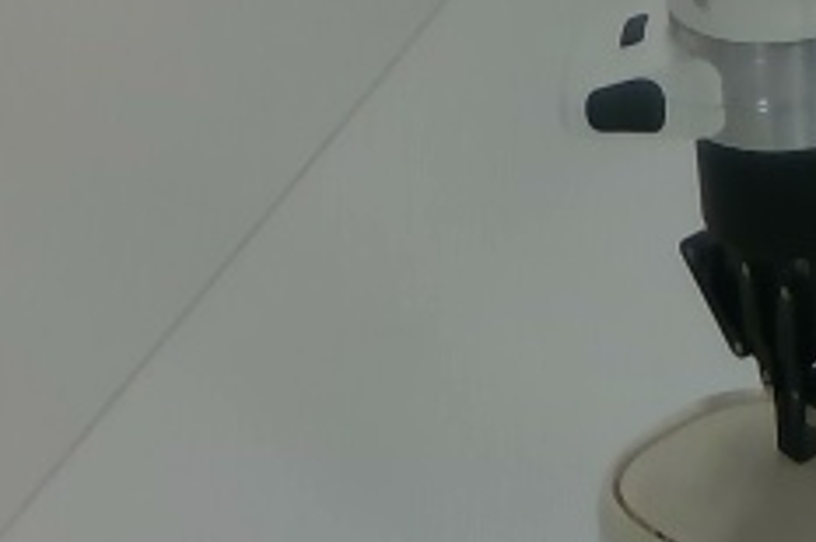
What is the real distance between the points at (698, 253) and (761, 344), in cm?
4.9
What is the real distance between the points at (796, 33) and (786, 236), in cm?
9.3
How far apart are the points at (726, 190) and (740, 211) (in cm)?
1.0
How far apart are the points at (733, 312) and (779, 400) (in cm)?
4.3
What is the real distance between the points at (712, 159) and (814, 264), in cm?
6.3
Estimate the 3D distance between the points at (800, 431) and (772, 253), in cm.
11.4
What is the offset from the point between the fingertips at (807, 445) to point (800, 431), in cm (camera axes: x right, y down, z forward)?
-0.7, -0.7, -2.3
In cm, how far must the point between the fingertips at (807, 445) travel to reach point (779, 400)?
3.2
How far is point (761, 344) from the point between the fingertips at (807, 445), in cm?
6.0
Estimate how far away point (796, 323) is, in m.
0.874
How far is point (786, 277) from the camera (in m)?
0.877
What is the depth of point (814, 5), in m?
0.765
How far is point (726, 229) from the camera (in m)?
0.848
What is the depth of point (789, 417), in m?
0.937
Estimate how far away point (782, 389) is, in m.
0.926
